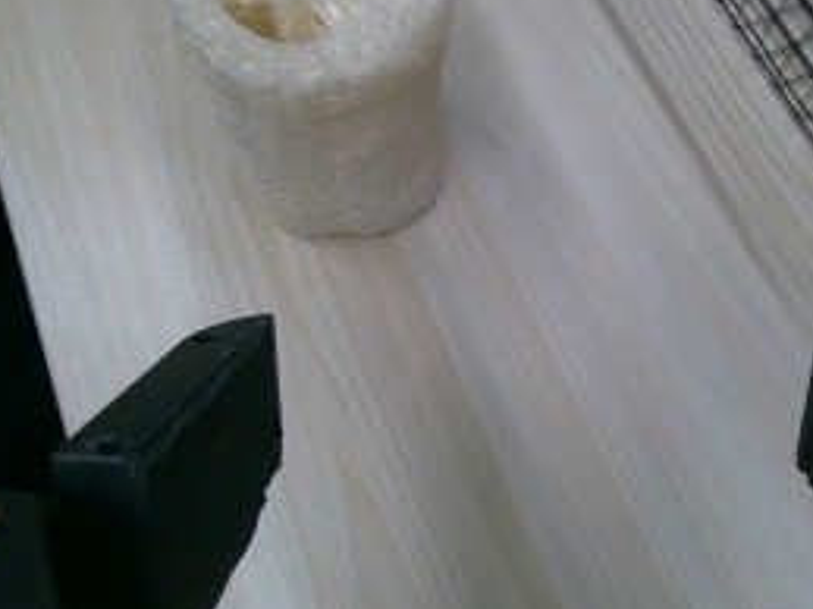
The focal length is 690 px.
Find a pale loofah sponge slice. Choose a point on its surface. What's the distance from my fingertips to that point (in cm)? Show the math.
Where the fingertips would meet: pixel (527, 340), depth ≈ 11.2 cm
Pale loofah sponge slice: pixel (309, 1), depth ≈ 14.6 cm
Forward = object depth - fingertip depth = 14.6 - 11.2 = 3.4 cm
Right of the fingertips ≈ -4.4 cm
Down from the fingertips ≈ -7.1 cm
Distance = √(forward² + right² + down²) = √(3.4² + (-4.4)² + (-7.1)²) = 9.0 cm
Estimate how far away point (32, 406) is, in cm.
28.1
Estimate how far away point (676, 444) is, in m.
0.193
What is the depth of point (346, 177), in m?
0.178
